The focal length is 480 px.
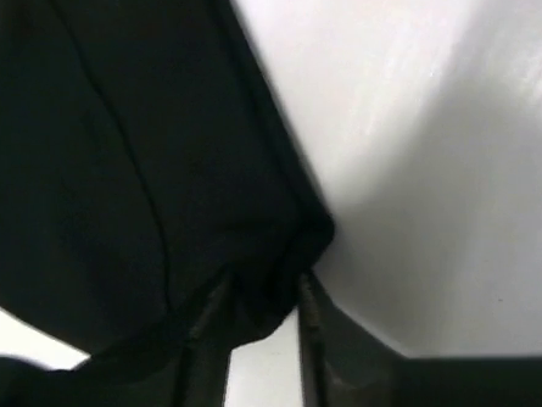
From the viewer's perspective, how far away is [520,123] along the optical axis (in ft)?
0.342

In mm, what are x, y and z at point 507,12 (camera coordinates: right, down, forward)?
(50, -41, 101)

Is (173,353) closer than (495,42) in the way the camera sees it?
Yes

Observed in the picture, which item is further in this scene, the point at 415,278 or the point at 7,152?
the point at 7,152

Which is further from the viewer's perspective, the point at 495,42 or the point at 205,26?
the point at 205,26

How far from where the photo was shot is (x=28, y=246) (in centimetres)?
23.4

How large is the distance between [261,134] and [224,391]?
7.3 centimetres

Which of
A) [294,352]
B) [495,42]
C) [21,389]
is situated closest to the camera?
[21,389]

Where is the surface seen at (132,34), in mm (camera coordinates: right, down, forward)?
(-46, -56, 161)

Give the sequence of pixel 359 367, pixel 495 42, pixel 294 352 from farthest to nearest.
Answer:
pixel 294 352 > pixel 495 42 > pixel 359 367

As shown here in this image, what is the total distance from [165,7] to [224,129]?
0.042 m

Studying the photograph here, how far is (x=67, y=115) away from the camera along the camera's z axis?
0.194 m

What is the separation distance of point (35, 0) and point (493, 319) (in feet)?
0.627

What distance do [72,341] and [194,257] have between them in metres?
0.105

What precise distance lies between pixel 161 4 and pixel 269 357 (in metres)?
0.126

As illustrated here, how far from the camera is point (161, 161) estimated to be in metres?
0.169

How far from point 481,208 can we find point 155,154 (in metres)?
0.109

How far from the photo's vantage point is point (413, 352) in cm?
13.6

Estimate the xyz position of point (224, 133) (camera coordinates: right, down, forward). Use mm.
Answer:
(-14, -22, 149)

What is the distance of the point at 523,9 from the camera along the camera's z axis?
99mm

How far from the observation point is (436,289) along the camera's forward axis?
12.6cm

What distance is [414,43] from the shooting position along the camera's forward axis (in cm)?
11.5

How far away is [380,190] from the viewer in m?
0.130
